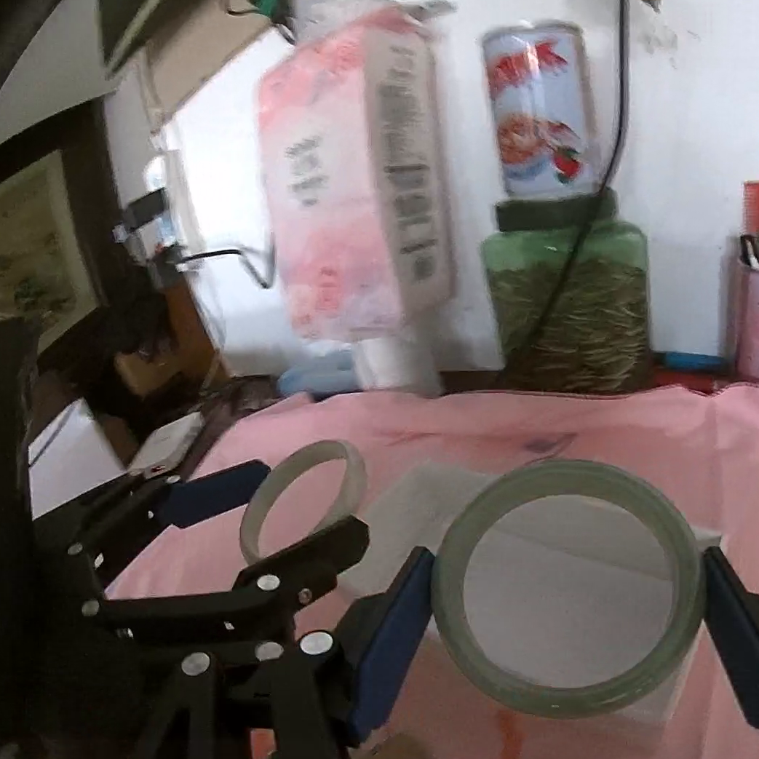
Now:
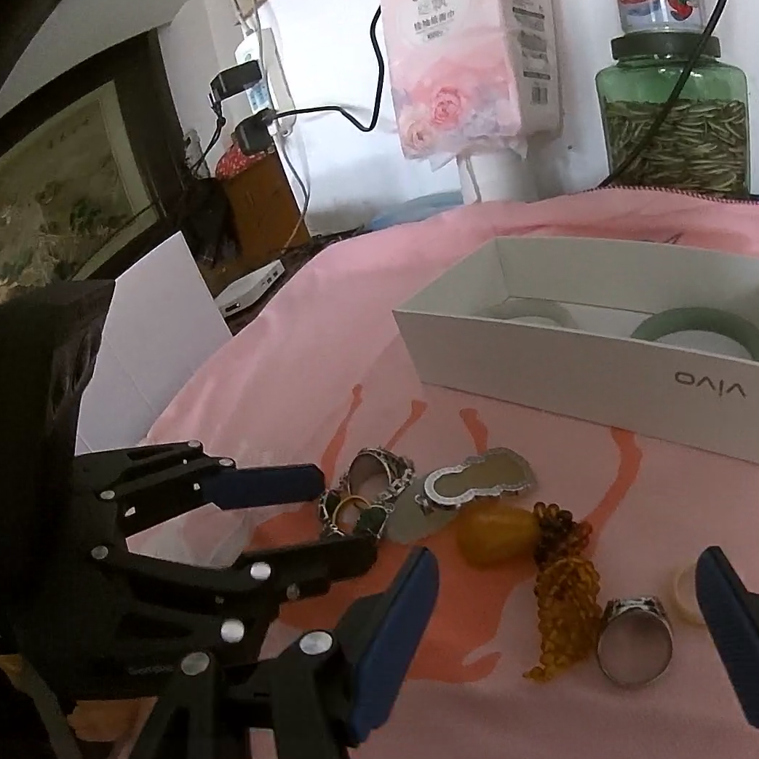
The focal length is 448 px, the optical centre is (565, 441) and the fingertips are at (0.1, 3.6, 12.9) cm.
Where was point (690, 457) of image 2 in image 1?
[570, 740]
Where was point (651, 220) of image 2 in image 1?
[545, 426]
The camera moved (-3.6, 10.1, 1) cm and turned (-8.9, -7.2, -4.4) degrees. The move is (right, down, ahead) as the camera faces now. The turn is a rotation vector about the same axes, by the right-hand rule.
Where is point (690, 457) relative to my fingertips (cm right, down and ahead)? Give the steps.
Match in image 1: (570, 740)
Lens distortion: too large to triangulate
Depth by eye ≈ 17.3 cm
Right of the camera ≈ 5.0 cm
Down from the camera ≈ 0.6 cm
From the fingertips = (right, down, depth) - fingertips = (5.0, 0.6, 17.3) - (0.1, 3.6, 12.9) = (4.9, -3.0, 4.4) cm
Between the fingers? no
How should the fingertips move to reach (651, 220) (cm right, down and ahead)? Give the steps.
Match in image 1: (545, 426)
Lens distortion: too large to triangulate
Depth by eye ≈ 28.8 cm
Right of the camera ≈ 6.2 cm
Down from the camera ≈ -15.8 cm
From the fingertips = (right, down, depth) - fingertips = (6.2, -15.8, 28.8) - (0.1, 3.6, 12.9) = (6.1, -19.4, 15.9) cm
Between the fingers? no
